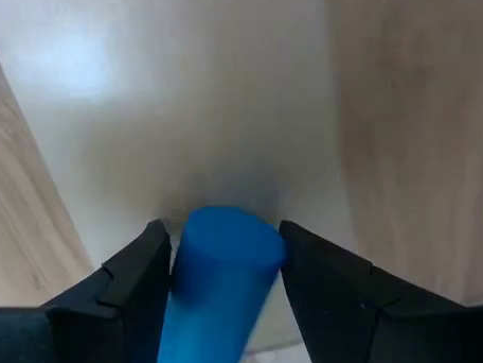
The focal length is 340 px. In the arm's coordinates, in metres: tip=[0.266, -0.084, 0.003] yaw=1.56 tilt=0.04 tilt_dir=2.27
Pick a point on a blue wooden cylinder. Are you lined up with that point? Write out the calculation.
Blue wooden cylinder: at (219, 273)
Going straight down, the gripper lands at: (223, 240)
Error right in the image ≈ -0.004 m
Error up in the image ≈ 0.004 m
Image right, in the arm's axes = (cos(yaw), sin(yaw)) = (cos(1.56), sin(1.56)) = (0.011, 1.000)
Image up, in the arm's axes = (-sin(yaw), cos(yaw)) = (-1.000, 0.011)
Move = error right × image right + error up × image up = -0.004 × (0.011, 1.000) + 0.004 × (-1.000, 0.011) = (-0.004, -0.004) m
New position = tip + move = (0.266, -0.084) + (-0.004, -0.004) = (0.262, -0.088) m
Length of the move = √((-0.004)² + (-0.004)²) = 0.006 m
Lined up (within 0.02 m)? 0.006 < 0.02, so yes
